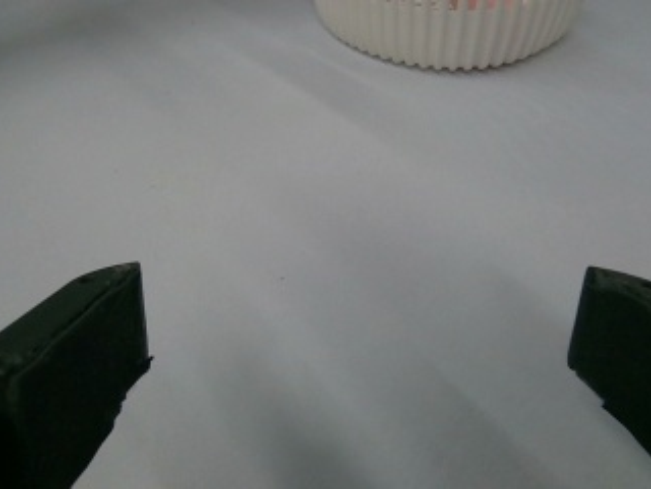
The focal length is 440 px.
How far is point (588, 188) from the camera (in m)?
0.165
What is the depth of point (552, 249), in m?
0.150
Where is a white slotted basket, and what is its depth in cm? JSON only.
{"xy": [440, 35], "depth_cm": 20.3}
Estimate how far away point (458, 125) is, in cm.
19.6
